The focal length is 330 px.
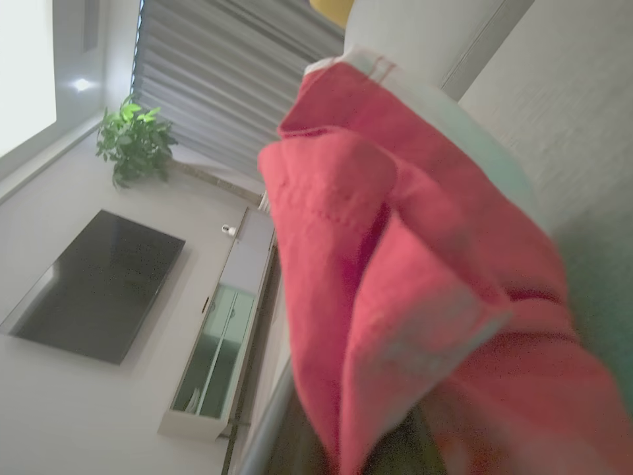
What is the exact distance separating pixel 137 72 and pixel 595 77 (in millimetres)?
4429

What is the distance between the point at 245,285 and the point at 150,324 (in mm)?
742

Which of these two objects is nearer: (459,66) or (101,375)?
(459,66)

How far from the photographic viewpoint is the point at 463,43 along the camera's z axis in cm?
43.7

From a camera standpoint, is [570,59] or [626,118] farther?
[570,59]

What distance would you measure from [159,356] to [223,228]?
4.851ft

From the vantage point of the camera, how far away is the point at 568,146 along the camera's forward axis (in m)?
0.15

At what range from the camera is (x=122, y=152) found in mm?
3205

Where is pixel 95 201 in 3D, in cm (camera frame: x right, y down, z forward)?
(-195.0, -31.3, 302.1)

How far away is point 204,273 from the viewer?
118.12 inches

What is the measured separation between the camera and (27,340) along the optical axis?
204.0cm

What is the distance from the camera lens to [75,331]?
2.18 metres

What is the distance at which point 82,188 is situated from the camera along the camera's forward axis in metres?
3.06

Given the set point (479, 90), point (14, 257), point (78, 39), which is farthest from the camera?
point (78, 39)

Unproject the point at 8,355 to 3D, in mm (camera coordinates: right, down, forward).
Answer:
(-1870, 716, 1979)

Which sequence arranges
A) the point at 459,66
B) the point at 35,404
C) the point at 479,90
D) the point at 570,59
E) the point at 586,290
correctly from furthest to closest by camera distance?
the point at 35,404 > the point at 459,66 > the point at 479,90 > the point at 570,59 > the point at 586,290

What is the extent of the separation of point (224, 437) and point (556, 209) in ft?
8.29

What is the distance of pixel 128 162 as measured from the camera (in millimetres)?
3279

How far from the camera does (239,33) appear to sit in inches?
132.71

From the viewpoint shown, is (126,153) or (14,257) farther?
(126,153)

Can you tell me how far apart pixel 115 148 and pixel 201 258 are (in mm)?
1343

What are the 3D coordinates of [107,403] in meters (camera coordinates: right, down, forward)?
(-1.312, 1.039, 2.022)

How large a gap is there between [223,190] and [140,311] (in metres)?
1.77
